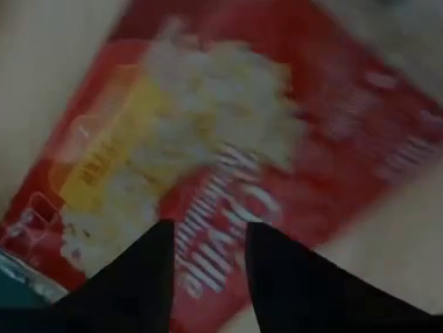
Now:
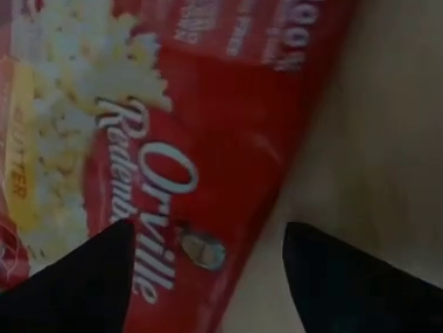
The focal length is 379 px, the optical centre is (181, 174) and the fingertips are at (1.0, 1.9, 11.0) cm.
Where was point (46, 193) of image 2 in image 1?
[118, 188]
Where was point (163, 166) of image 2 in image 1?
[253, 205]
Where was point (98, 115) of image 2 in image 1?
[216, 152]
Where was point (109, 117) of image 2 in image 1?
[226, 157]
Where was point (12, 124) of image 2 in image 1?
[113, 124]
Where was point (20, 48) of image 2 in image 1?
[155, 67]
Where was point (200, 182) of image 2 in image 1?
[279, 225]
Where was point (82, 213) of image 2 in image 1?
[150, 213]
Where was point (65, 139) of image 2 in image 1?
[168, 157]
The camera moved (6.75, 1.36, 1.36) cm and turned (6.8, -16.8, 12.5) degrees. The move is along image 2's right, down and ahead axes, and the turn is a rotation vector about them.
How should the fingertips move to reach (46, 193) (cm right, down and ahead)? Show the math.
In image 1: (118, 188)
Lens distortion: small
With the camera's turn undone = (118, 188) rotated by (-6.8, 16.8, -12.5) degrees = (239, 235)
Disparity in x = 239 − 46 = 193 px
Pixels from centre = 239 − 181 = 58 px
Depth = (focal length × move right − pixels from centre × move ahead) ÷ disparity = (379 × 6.75 − 58 × 1.36) ÷ 193 = (2558.25 − 78.88) ÷ 193 = 2479.37 ÷ 193 = 12.8 cm
Right of the camera = (x − centre x) × depth ÷ focal length = (46 − 181) × 12.8 ÷ 379 = -4.6 cm
Down from the camera = (y − centre y) × depth ÷ focal length = (193 − 174) × 12.8 ÷ 379 = 0.6 cm
From the fingertips = (right, down, depth) − fingertips = (-4.6, 0.6, 12.8) − (1.0, 1.9, 11.0) = (-5.6, -1.3, 1.8) cm
Is that point where the fingertips would close? no
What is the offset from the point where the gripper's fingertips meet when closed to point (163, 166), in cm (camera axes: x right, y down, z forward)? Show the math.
In image 1: (253, 205)
Lens distortion: small
With the camera's turn undone = (253, 205) rotated by (-6.8, 16.8, -12.5) degrees = (391, 225)
Disparity in x = 391 − 163 = 228 px
Pixels from centre = 391 − 181 = 210 px
Depth = (focal length × move right − pixels from centre × move ahead) ÷ disparity = (379 × 6.75 − 210 × 1.36) ÷ 228 = (2558.25 − 285.6) ÷ 228 = 2272.65 ÷ 228 = 10.0 cm
Right of the camera = (x − centre x) × depth ÷ focal length = (163 − 181) × 10.0 ÷ 379 = -0.5 cm
Down from the camera = (y − centre y) × depth ÷ focal length = (166 − 174) × 10.0 ÷ 379 = -0.2 cm
From the fingertips = (right, down, depth) − fingertips = (-0.5, -0.2, 10.0) − (1.0, 1.9, 11.0) = (-1.5, -2.1, -1.0) cm
Is that point where the fingertips would close? no
